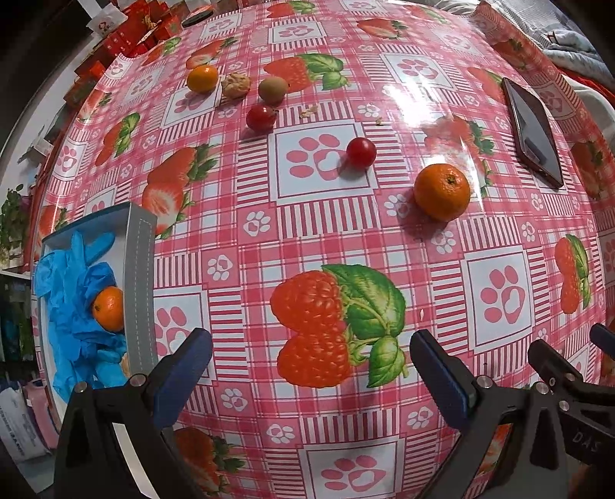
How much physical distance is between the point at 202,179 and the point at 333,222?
116 millimetres

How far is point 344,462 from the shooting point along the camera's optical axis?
0.128 meters

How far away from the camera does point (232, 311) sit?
0.155 metres

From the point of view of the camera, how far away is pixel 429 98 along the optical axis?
171 millimetres

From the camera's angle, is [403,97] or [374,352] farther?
[403,97]

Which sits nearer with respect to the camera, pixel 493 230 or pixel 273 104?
pixel 493 230

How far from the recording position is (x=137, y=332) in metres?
0.136

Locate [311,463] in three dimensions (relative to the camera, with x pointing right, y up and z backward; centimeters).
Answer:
(0.1, -14.9, -13.0)

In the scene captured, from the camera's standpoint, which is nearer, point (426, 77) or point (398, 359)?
point (398, 359)

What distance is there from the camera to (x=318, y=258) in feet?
0.509

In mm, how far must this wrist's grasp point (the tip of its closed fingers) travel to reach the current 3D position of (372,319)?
42

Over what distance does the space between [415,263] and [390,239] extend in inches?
0.94

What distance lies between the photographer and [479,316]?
0.447 ft

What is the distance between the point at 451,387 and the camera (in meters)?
0.065

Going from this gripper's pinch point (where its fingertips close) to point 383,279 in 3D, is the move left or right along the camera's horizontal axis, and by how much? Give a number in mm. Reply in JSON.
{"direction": "right", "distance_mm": 48}

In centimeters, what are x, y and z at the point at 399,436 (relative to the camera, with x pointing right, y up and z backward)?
(6.4, -12.5, -12.7)

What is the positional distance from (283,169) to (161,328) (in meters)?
0.159

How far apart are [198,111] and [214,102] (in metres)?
0.019

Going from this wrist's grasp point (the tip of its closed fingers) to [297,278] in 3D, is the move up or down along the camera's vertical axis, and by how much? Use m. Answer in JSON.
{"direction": "up", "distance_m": 0.024}

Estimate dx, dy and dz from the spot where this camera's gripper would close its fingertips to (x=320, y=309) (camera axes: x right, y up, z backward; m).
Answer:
(0.007, 0.005, -0.019)

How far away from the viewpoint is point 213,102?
0.194 meters

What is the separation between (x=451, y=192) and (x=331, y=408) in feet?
0.524

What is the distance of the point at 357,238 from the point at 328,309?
5.1 centimetres

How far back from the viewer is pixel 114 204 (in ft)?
0.608

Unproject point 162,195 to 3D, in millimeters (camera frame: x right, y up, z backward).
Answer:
(-133, 60, -178)
